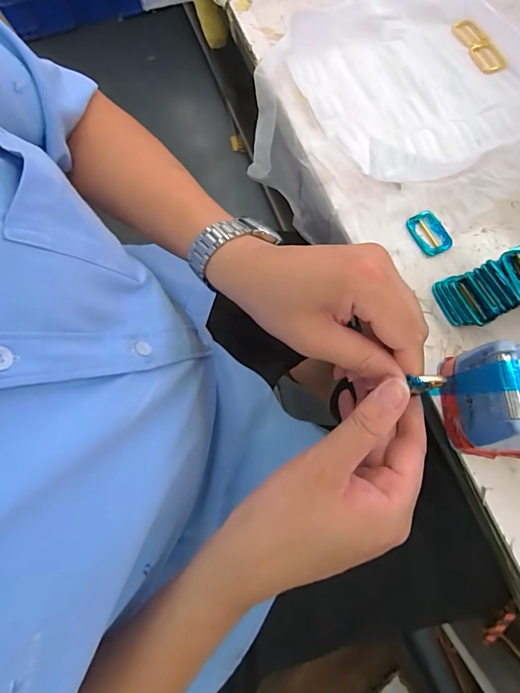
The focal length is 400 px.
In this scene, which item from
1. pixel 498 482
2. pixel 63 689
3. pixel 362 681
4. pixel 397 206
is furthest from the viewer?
pixel 362 681

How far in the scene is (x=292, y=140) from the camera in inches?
16.26

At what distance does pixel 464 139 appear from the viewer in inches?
14.48

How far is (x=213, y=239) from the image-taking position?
29.3 centimetres

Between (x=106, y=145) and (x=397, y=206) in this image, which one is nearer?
(x=106, y=145)

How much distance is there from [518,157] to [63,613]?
44.6 centimetres

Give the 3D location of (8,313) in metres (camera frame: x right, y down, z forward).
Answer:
(-0.116, -0.021, 0.215)

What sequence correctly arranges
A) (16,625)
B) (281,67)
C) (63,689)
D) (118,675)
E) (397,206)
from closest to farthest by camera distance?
(16,625) < (63,689) < (118,675) < (397,206) < (281,67)

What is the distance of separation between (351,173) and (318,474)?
28.8cm

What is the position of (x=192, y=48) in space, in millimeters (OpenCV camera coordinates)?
(-253, -1129, 1380)

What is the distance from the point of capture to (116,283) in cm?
27.8

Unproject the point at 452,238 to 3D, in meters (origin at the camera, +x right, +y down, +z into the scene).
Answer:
(0.188, -0.106, 0.352)

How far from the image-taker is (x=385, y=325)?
23.2 centimetres

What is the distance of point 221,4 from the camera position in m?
0.484

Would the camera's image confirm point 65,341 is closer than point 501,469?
Yes

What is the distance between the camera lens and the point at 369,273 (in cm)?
22.3

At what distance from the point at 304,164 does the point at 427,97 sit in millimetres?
164

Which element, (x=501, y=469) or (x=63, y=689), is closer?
(x=63, y=689)

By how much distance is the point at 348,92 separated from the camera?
1.303 feet

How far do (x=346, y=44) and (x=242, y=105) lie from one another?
2.878ft

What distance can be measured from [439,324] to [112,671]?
0.304 m

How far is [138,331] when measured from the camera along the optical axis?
292mm

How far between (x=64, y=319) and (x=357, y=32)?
0.454 meters
